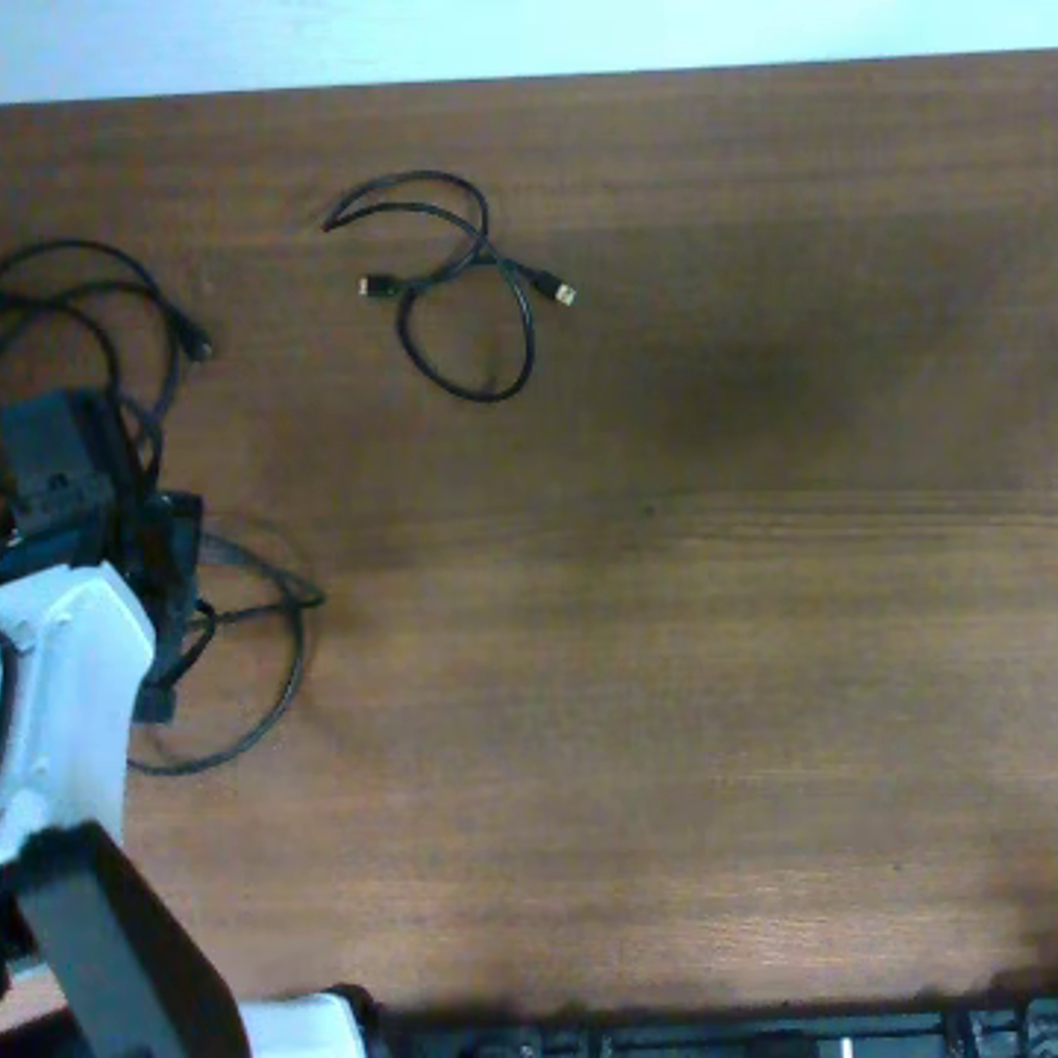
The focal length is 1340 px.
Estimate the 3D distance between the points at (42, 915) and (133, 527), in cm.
23.7
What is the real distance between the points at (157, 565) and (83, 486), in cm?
6.9
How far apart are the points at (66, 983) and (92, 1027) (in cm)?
1.7
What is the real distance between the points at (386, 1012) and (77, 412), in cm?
35.3
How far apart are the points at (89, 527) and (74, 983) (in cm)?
24.2
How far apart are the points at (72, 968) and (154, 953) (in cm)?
2.5
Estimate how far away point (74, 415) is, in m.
0.670
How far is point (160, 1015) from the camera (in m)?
0.434
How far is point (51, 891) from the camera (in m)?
0.425
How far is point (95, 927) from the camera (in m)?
0.428
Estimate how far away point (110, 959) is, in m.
0.430
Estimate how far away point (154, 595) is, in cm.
63.2
